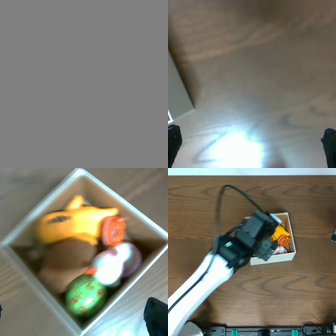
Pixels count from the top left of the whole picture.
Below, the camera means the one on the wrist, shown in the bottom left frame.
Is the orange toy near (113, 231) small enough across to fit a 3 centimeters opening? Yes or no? No
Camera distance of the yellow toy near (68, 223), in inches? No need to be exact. Roughly 10 inches
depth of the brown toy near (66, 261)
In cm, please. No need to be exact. Roughly 25 centimeters
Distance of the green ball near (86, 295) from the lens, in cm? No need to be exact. Roughly 23 centimeters
